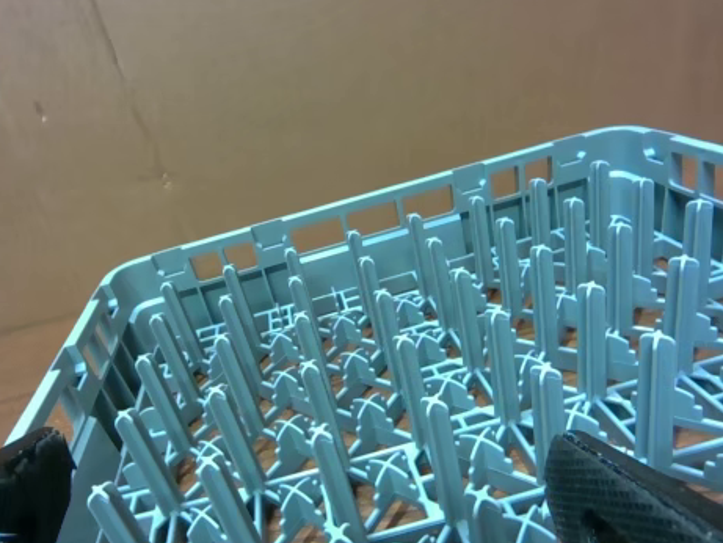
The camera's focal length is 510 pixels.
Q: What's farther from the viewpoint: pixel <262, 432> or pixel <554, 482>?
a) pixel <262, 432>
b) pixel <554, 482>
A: a
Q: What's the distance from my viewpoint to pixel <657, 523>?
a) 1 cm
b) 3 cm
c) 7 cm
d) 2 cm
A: c
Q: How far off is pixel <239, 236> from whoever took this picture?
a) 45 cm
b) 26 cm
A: a
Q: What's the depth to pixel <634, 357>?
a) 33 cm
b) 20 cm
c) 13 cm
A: a
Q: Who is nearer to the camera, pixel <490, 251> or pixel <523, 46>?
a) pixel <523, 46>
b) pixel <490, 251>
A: b
